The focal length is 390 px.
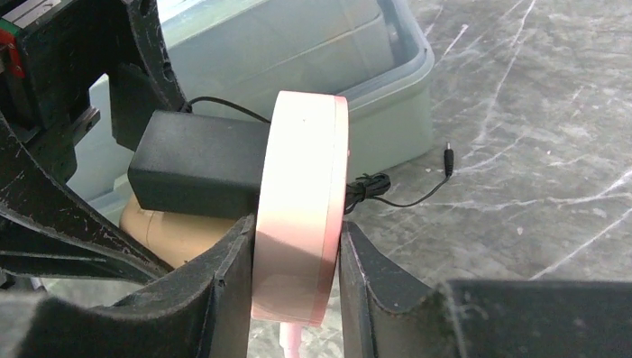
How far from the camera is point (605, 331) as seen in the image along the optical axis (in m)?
0.03

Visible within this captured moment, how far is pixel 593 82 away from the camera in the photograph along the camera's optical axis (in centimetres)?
33.7

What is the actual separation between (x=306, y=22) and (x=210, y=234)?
160 mm

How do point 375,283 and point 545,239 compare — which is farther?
point 545,239

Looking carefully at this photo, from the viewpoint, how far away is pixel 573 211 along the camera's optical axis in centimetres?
28.8

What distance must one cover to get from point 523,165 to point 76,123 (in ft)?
1.05

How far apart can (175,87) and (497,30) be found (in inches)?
14.23

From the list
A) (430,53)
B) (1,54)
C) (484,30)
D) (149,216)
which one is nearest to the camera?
(1,54)

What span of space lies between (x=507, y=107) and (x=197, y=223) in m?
0.31

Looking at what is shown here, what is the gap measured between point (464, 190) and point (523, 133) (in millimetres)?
74

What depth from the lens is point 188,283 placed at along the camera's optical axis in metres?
0.09

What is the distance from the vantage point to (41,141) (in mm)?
163

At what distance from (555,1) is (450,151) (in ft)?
0.70

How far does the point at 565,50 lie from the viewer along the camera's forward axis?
0.37 meters

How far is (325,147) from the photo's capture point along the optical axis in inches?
5.02

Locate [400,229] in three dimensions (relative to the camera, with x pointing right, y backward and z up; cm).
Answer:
(7.3, -33.5, -4.3)

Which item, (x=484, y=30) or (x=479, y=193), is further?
(x=484, y=30)

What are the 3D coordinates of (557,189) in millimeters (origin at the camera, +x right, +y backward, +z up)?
(188, -301, -8)

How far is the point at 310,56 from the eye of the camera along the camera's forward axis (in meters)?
0.27

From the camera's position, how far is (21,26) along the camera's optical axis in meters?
0.13

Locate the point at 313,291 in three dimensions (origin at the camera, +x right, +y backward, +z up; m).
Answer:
(-0.001, -0.131, -0.038)

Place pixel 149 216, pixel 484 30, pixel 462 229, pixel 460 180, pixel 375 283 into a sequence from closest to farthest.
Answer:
pixel 375 283, pixel 149 216, pixel 462 229, pixel 460 180, pixel 484 30
